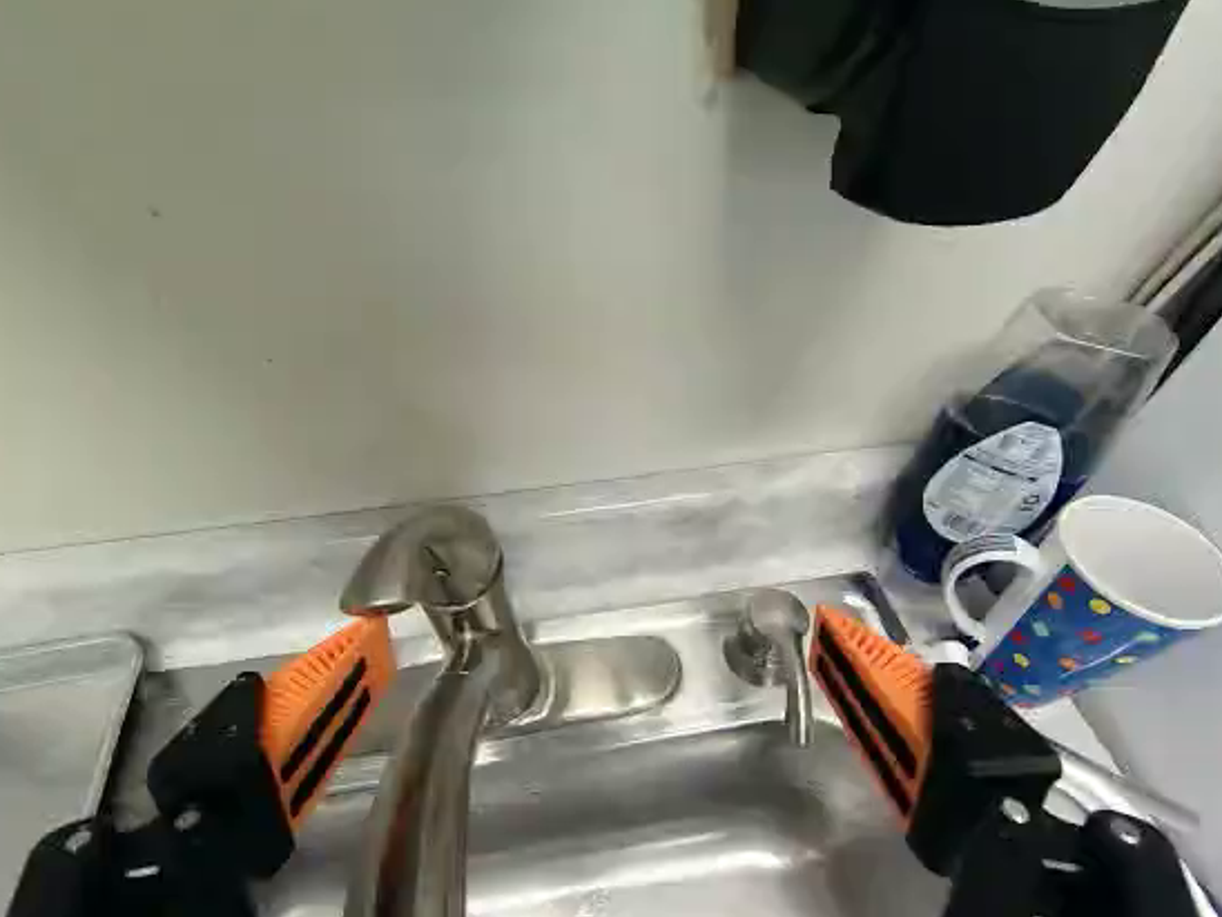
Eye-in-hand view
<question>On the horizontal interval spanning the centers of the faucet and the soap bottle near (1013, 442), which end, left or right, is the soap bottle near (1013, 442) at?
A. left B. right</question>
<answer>B</answer>
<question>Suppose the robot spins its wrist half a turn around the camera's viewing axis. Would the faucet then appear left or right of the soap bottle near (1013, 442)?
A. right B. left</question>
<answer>A</answer>
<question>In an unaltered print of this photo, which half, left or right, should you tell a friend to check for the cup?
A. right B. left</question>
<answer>A</answer>
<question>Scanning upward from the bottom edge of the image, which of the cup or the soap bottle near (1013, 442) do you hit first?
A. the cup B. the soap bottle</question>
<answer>A</answer>
